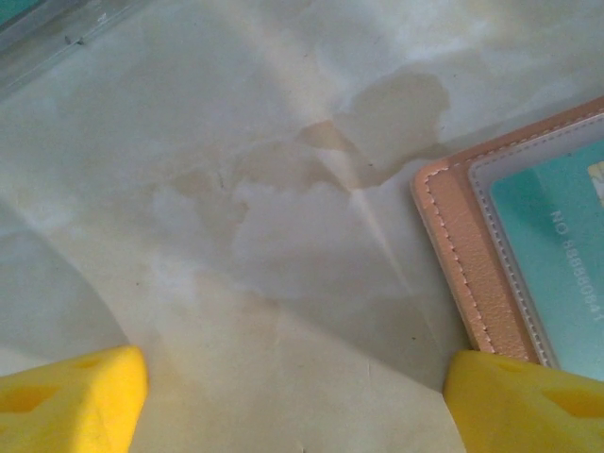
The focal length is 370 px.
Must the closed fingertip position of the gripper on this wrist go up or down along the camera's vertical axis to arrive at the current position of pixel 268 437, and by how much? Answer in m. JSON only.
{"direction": "down", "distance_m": 0.018}

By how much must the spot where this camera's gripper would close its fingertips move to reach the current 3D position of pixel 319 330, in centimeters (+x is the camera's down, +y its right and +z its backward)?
(-0.9, 0.5, -0.1)

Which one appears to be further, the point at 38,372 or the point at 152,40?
the point at 152,40

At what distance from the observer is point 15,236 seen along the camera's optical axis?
98mm

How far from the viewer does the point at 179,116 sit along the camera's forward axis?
99 millimetres

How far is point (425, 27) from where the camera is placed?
0.099m

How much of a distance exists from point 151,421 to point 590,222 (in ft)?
0.386

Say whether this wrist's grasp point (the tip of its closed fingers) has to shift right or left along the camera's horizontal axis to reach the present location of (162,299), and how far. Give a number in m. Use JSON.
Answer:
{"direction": "left", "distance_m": 0.035}

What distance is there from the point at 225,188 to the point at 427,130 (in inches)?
2.17

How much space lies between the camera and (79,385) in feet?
0.229

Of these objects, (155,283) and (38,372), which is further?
(155,283)

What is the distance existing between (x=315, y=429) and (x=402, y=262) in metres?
0.047

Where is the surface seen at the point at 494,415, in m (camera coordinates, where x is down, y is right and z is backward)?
(0.038, 0.041, -0.075)

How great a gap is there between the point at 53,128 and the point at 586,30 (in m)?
0.145

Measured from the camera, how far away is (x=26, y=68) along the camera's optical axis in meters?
0.100

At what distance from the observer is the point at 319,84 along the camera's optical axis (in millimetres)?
98

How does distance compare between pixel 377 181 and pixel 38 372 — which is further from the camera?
pixel 377 181

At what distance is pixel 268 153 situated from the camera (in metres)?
0.098

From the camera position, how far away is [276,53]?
99 millimetres

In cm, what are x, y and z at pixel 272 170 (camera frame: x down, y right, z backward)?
(-1.5, -0.6, -9.7)

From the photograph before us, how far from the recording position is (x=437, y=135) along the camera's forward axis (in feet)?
0.317

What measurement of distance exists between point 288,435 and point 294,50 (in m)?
0.100

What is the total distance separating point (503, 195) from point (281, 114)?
2.30 inches

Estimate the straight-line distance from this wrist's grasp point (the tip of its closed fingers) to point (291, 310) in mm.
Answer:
14

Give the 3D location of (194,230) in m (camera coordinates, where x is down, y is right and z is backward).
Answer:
(0.000, -0.026, -0.097)
